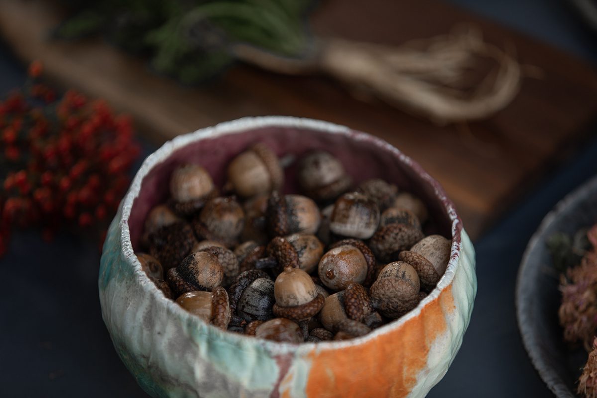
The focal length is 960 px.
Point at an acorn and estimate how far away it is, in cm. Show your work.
Position in the image: (292, 252)
Opposite edges: (255, 261), (323, 248)
Size in pixels = √((323 - 255)² + (261 - 248)²) = 69 px
Actual size ≈ 2.5 cm
Depth = focal length · actual size / size in pixels = 960 · 2.5 / 69 = 34.8 cm
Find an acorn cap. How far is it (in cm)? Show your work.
Position in the image: (396, 290)
Opposite edges: (385, 316), (406, 262)
Size in pixels = √((406 - 385)² + (316 - 262)²) = 58 px
Actual size ≈ 2.0 cm
Depth = focal length · actual size / size in pixels = 960 · 2.0 / 58 = 33.1 cm
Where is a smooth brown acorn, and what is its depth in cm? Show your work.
Position in the image: (190, 189)
Opposite edges: (180, 215), (199, 165)
Size in pixels = √((199 - 180)² + (215 - 165)²) = 53 px
Actual size ≈ 2.1 cm
Depth = focal length · actual size / size in pixels = 960 · 2.1 / 53 = 38.0 cm
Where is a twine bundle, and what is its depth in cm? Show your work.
Position in the image: (411, 72)
Opposite edges: (235, 53), (519, 84)
Size in pixels = √((519 - 235)² + (84 - 53)²) = 286 px
Actual size ≈ 16.5 cm
Depth = focal length · actual size / size in pixels = 960 · 16.5 / 286 = 55.4 cm
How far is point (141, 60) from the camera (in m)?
0.56
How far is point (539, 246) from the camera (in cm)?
39.3
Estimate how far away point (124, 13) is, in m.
0.56
